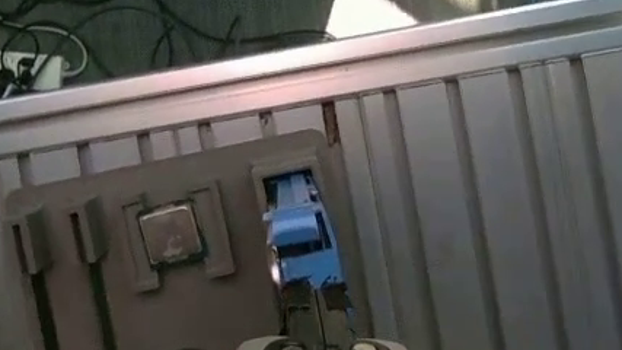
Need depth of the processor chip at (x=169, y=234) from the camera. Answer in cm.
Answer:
Estimated at 34.7 cm.
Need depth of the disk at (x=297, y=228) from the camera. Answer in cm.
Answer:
Estimated at 20.3 cm.
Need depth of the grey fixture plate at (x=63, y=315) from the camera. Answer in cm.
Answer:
Estimated at 35.8 cm.
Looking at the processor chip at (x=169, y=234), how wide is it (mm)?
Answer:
Around 34 mm, I'd say.
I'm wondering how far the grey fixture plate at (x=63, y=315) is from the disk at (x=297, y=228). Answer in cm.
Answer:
I get 22.7 cm.
